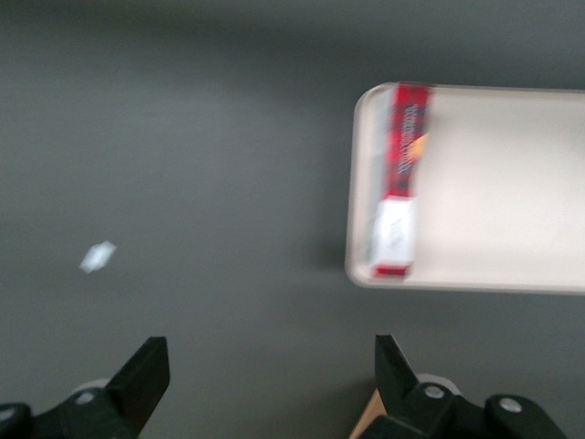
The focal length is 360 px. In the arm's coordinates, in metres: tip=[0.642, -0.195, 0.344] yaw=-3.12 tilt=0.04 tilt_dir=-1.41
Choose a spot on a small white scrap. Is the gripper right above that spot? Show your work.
Small white scrap: at (101, 253)
Going straight down, the gripper lands at: (286, 230)
Error right in the picture ≈ -0.263 m
Error up in the picture ≈ -0.030 m
Picture right, in the arm's axes = (cos(yaw), sin(yaw)) = (cos(-3.12), sin(-3.12)) = (-1.000, -0.022)
Picture up, in the arm's axes = (-sin(yaw), cos(yaw)) = (0.022, -1.000)
Move = error right × picture right + error up × picture up = -0.263 × (-1.000, -0.022) + (-0.030) × (0.022, -1.000) = (0.262, 0.036) m
Goal = tip + move = (0.642, -0.195) + (0.262, 0.036) = (0.904, -0.159) m
Distance to move = √(0.262² + 0.036²) = 0.264 m
Lined up (within 0.02 m)? 0.264 ≥ 0.02, so no
